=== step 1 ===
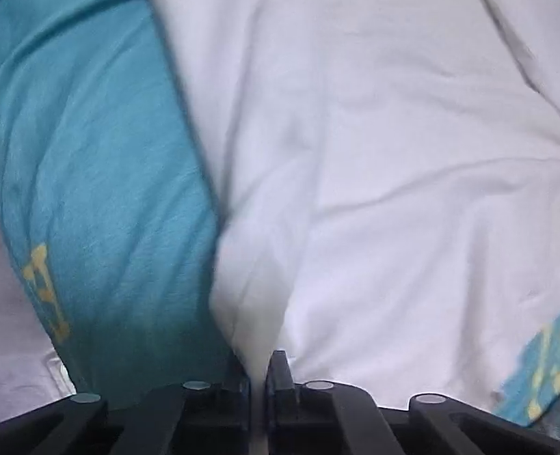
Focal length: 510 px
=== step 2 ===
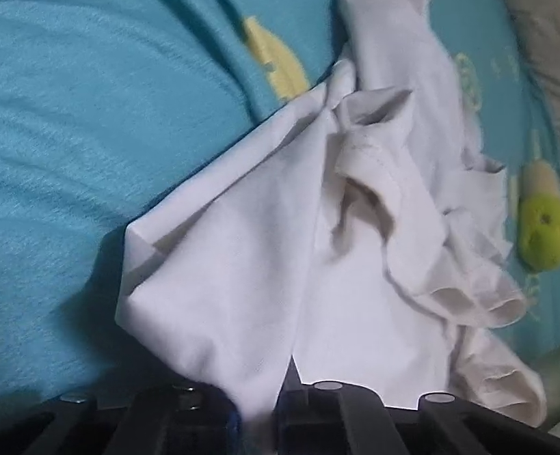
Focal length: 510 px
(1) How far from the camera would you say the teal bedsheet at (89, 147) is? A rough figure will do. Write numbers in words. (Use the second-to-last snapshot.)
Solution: Twenty-two centimetres.
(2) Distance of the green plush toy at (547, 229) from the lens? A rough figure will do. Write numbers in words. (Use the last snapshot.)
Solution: Seventy-one centimetres.
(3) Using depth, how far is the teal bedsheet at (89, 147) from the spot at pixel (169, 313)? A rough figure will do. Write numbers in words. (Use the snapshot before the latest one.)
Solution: Nine centimetres.
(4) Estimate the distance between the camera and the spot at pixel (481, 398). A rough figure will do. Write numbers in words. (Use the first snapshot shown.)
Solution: Twenty-two centimetres.
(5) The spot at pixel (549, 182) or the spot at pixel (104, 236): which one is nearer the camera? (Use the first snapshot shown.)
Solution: The spot at pixel (104, 236).
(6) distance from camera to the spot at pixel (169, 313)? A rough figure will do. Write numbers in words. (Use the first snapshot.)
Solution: Twenty-one centimetres.
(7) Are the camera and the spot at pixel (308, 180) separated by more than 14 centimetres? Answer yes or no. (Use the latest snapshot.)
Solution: Yes.
